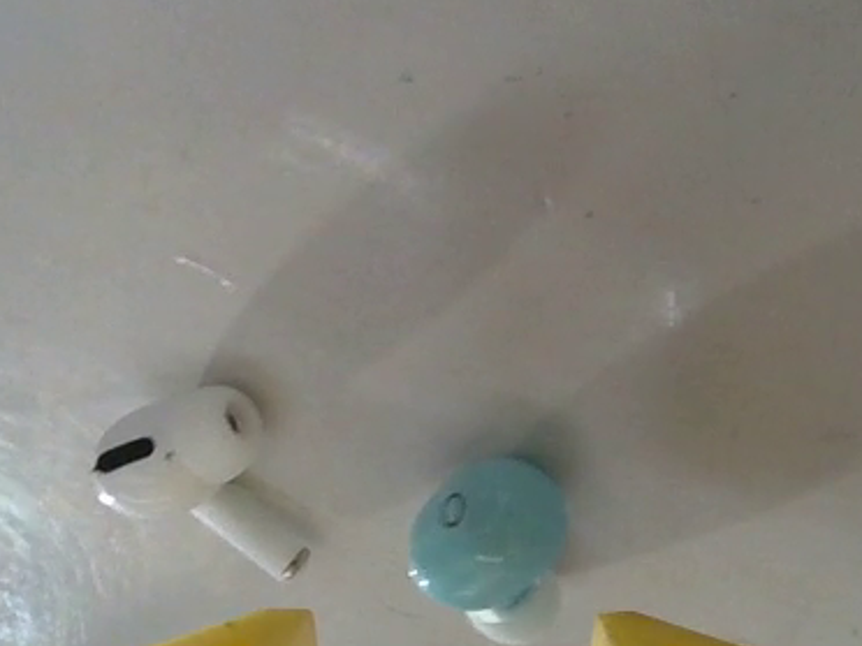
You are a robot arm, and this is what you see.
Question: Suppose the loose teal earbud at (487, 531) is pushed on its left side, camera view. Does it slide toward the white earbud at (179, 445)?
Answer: no

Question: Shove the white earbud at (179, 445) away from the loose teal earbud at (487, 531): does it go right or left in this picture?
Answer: left

